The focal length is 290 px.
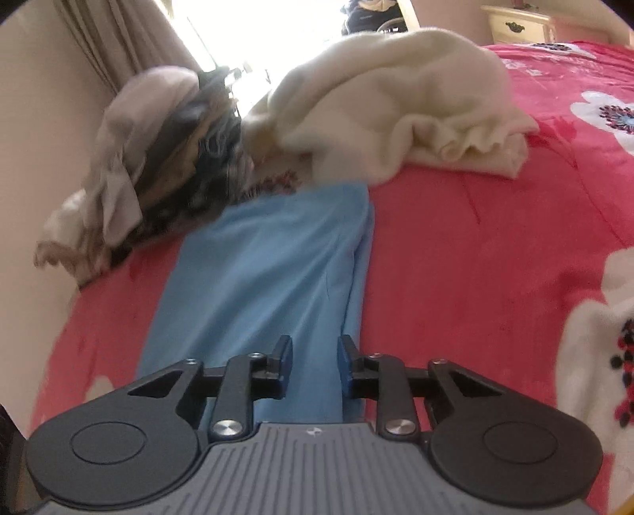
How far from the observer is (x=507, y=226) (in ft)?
0.648

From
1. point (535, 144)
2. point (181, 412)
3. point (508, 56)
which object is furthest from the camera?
point (508, 56)

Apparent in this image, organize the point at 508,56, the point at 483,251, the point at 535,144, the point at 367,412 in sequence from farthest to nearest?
the point at 508,56
the point at 535,144
the point at 483,251
the point at 367,412

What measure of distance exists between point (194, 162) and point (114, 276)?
0.313 meters

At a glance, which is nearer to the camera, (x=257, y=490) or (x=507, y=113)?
(x=257, y=490)

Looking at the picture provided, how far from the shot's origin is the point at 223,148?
15.43 inches

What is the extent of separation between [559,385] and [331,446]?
0.493ft

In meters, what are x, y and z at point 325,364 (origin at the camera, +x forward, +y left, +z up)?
(0.184, -0.004, -0.059)

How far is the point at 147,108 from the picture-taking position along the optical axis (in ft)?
0.995

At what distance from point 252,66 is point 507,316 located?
2302mm

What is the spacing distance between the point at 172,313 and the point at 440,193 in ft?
0.997

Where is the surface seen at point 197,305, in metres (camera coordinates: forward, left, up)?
(0.285, 0.124, -0.034)

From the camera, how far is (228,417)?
0.060m

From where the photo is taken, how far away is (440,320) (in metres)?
0.180

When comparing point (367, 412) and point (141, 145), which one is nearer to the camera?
point (367, 412)

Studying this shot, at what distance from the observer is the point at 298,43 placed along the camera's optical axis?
5.427 ft

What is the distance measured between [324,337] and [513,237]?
0.529ft

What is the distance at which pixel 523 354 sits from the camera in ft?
0.456

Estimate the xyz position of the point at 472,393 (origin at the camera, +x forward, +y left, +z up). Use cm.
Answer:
(7.0, -4.3, -3.4)

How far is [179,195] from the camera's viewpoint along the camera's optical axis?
0.381m

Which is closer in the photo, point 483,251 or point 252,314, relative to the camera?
point 483,251

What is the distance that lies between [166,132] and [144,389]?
0.357 meters

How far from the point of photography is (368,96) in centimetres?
28.5
